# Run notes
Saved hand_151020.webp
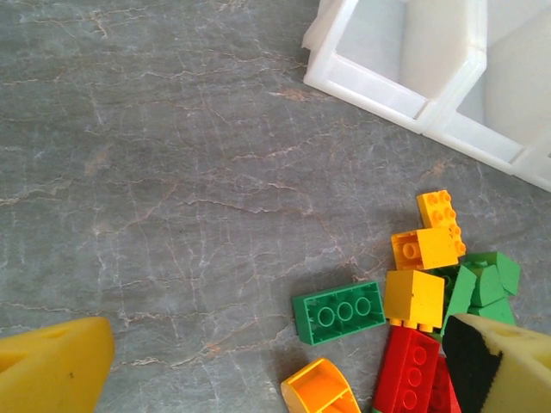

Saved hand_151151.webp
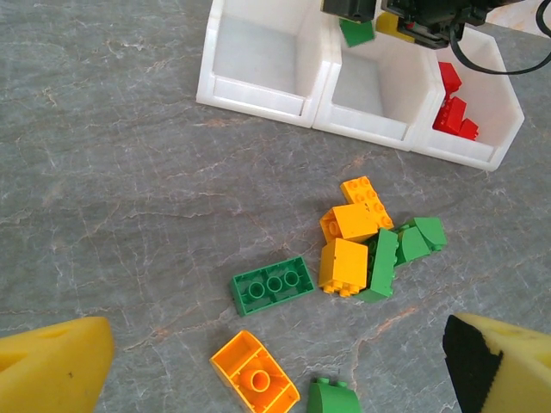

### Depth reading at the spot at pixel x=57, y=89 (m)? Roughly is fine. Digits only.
0.32

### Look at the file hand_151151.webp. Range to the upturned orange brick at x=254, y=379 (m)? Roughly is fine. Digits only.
0.24

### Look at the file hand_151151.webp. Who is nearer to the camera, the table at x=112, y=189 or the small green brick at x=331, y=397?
small green brick

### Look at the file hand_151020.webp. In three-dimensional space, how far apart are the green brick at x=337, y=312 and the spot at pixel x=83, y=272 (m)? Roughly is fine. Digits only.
0.17

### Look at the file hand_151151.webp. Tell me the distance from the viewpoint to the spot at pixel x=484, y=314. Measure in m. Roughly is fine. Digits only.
0.35

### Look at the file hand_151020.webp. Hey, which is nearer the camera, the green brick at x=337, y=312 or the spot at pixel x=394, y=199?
green brick at x=337, y=312

